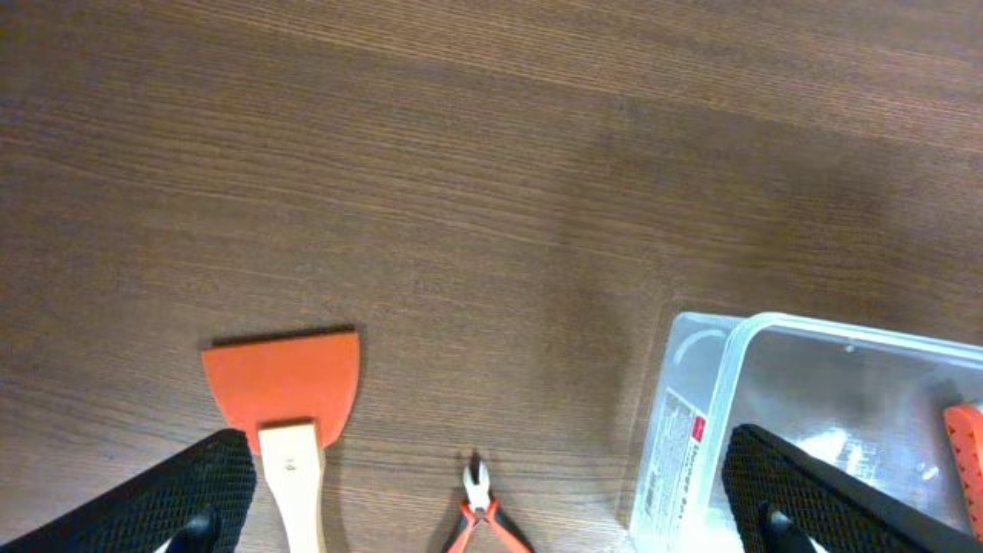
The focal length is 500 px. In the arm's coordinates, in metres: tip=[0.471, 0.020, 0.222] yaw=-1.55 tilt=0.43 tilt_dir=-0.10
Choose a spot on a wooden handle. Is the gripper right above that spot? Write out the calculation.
Wooden handle: pixel (292, 452)
Where the gripper would land: (472, 318)
Error right in the picture ≈ -0.112 m
Error up in the picture ≈ -0.083 m
Picture right, in the arm's axes = (cos(yaw), sin(yaw)) = (cos(-1.55), sin(-1.55)) = (0.021, -1.000)
Picture up, in the arm's axes = (-sin(yaw), cos(yaw)) = (1.000, 0.021)
Move = error right × picture right + error up × picture up = -0.112 × (0.021, -1.000) + (-0.083) × (1.000, 0.021) = (-0.085, 0.110) m
Goal = tip + move = (0.471, 0.020) + (-0.085, 0.110) = (0.386, 0.130) m
Distance to move = √((-0.085)² + 0.110²) = 0.139 m
Lined up (within 0.02 m)? 0.139 ≥ 0.02, so no
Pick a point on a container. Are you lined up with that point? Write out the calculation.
Container: pixel (848, 386)
Where the gripper would land: (472, 318)
Error right in the picture ≈ 0.262 m
Error up in the picture ≈ -0.046 m
Picture right, in the arm's axes = (cos(yaw), sin(yaw)) = (cos(-1.55), sin(-1.55)) = (0.021, -1.000)
Picture up, in the arm's axes = (-sin(yaw), cos(yaw)) = (1.000, 0.021)
Move = error right × picture right + error up × picture up = 0.262 × (0.021, -1.000) + (-0.046) × (1.000, 0.021) = (-0.040, -0.263) m
Goal = tip + move = (0.471, 0.020) + (-0.040, -0.263) = (0.431, -0.243) m
Distance to move = √((-0.040)² + (-0.263)²) = 0.266 m
Lined up (within 0.02 m)? 0.266 ≥ 0.02, so no
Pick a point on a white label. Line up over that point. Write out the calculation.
White label: pixel (681, 421)
Where the gripper would land: (472, 318)
Error right in the picture ≈ 0.119 m
Error up in the picture ≈ -0.052 m
Picture right, in the arm's axes = (cos(yaw), sin(yaw)) = (cos(-1.55), sin(-1.55)) = (0.021, -1.000)
Picture up, in the arm's axes = (-sin(yaw), cos(yaw)) = (1.000, 0.021)
Move = error right × picture right + error up × picture up = 0.119 × (0.021, -1.000) + (-0.052) × (1.000, 0.021) = (-0.050, -0.120) m
Goal = tip + move = (0.471, 0.020) + (-0.050, -0.120) = (0.421, -0.100) m
Distance to move = √((-0.050)² + (-0.120)²) = 0.130 m
Lined up already (within 0.02 m)? 0.130 ≥ 0.02, so no
